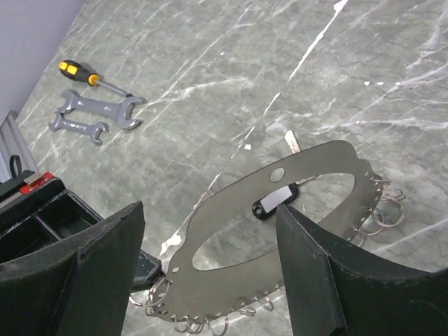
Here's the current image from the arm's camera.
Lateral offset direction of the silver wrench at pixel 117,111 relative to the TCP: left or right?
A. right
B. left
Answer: B.
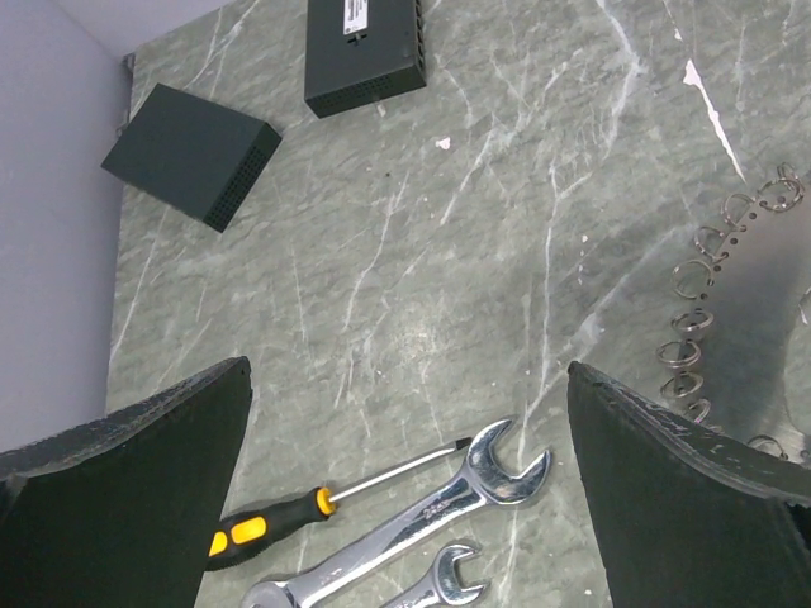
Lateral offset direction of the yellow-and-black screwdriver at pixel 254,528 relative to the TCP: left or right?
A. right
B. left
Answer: B.
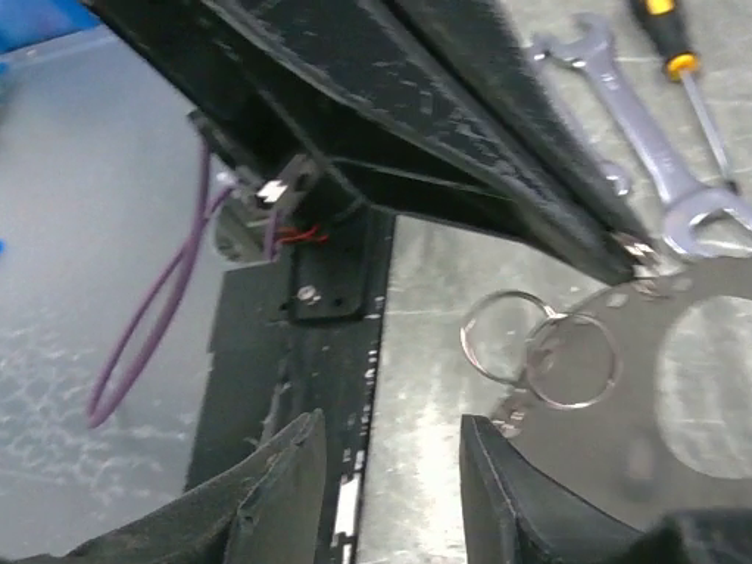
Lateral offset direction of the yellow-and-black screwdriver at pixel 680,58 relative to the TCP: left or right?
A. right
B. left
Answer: A.
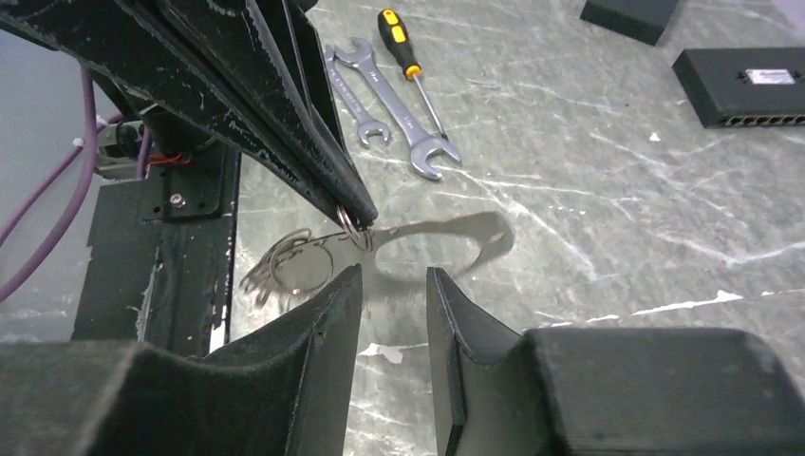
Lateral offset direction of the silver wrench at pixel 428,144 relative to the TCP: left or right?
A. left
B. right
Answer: B.
